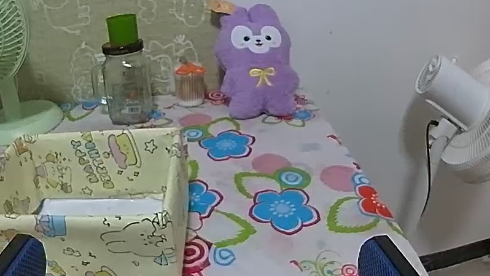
The purple plush rabbit has a width of 11.9 cm.
Between the yellow cartoon-print fabric box and the white fan, the one that comes first in depth is the yellow cartoon-print fabric box.
The camera sees the purple plush rabbit at a depth of 63.4 cm.
The actual distance between the purple plush rabbit at pixel (260, 82) and the yellow cartoon-print fabric box at pixel (116, 254) is close to 42.3 cm.
